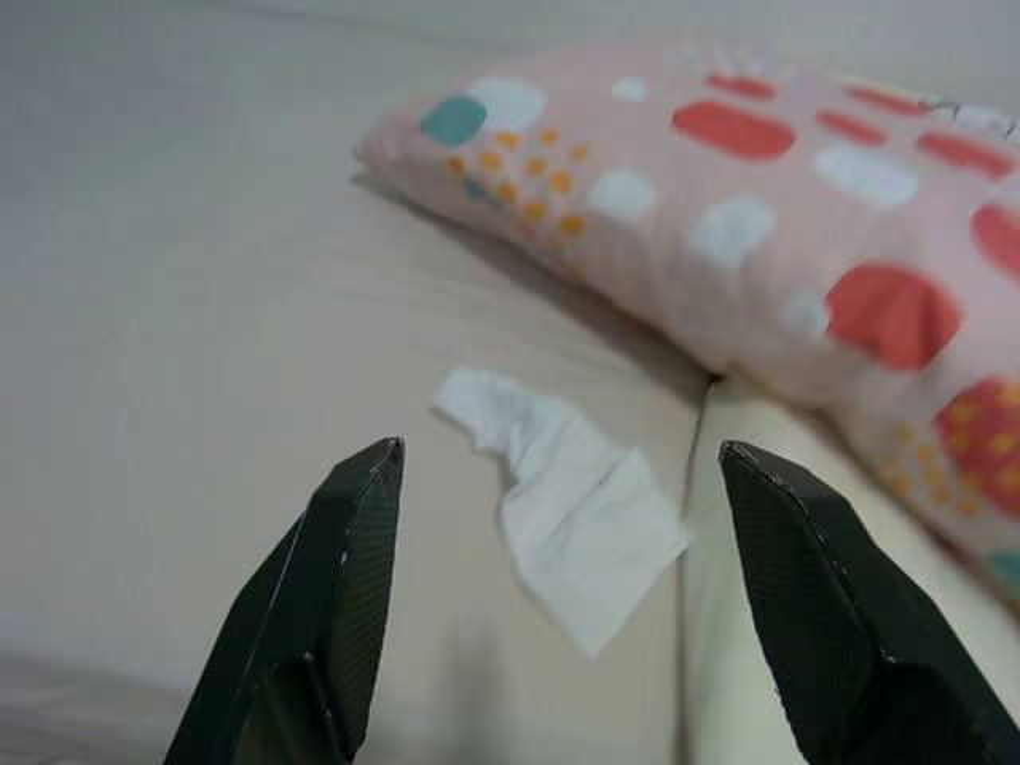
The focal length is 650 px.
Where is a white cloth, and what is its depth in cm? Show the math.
Position in the image: (593, 529)
Edge pixels: (498, 374), (635, 607)
Size in the image = sqrt((635 - 498)**2 + (607 - 374)**2) = 270 px
True size ~ 15.2 cm
Depth = focal length * true size / size in the image = 650 * 15.2 / 270 = 36.6 cm
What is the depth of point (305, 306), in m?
0.461
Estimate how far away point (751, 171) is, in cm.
38.4
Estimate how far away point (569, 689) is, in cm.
30.7
